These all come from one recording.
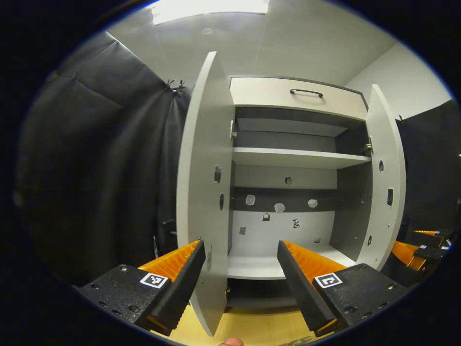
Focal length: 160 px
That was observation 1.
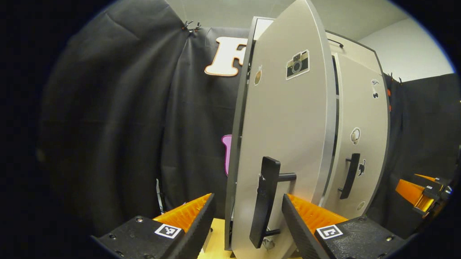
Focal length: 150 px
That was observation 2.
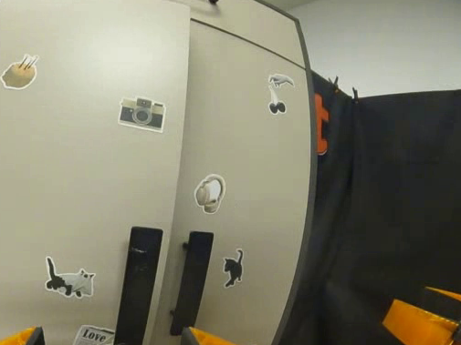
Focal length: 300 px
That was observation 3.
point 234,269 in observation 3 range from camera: 34.1 cm.
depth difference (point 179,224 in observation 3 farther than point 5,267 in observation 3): 12.1 cm.
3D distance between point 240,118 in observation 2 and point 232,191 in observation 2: 19.6 cm.
